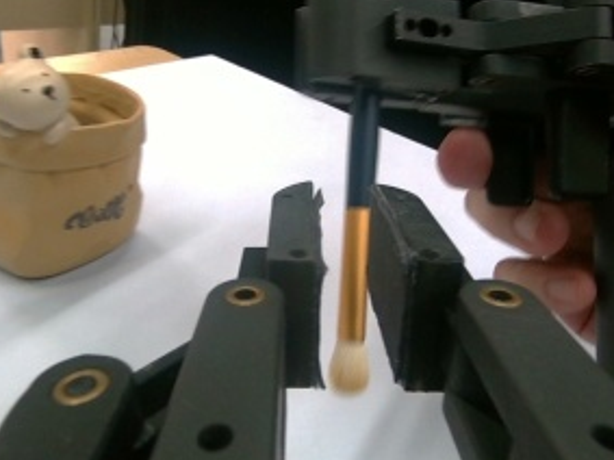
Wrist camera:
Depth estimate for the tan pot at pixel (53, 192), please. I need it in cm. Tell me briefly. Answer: I'd estimate 20.0 cm.
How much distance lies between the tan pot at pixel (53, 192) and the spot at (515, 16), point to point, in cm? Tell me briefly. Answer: They're about 18.6 cm apart.
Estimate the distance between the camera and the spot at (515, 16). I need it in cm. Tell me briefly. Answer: The depth is 11.8 cm.
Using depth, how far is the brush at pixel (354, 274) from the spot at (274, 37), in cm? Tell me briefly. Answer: About 106.3 cm.
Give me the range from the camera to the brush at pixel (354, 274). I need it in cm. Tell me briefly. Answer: Roughly 10.0 cm from the viewpoint.
